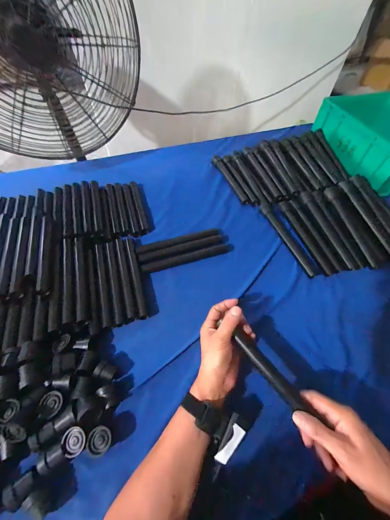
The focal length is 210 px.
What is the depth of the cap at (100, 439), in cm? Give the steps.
Endpoints: (99, 425), (99, 456)
Actual span ~ 4.8 cm
Span in the image = 456 - 425 = 31 px
Depth = focal length * actual span / span in the image = 210 * 4.8 / 31 = 32.5 cm
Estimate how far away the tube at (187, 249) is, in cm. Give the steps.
Endpoints: (138, 259), (225, 237)
Actual span ~ 23.6 cm
Span in the image = sqrt((225 - 138)**2 + (259 - 237)**2) = 90 px
Depth = focal length * actual span / span in the image = 210 * 23.6 / 90 = 55.1 cm
